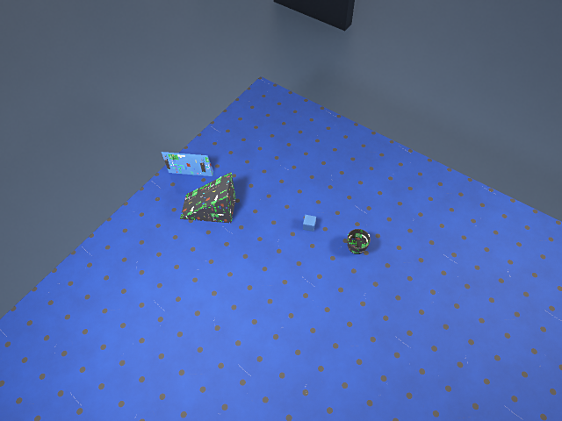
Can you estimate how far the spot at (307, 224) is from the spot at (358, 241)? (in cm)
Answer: 11.6
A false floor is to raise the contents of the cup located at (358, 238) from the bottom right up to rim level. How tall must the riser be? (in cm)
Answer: 3.1
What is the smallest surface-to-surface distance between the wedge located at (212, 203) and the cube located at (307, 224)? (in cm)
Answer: 16.1
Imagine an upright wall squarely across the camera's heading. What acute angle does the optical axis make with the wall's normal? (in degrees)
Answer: 57
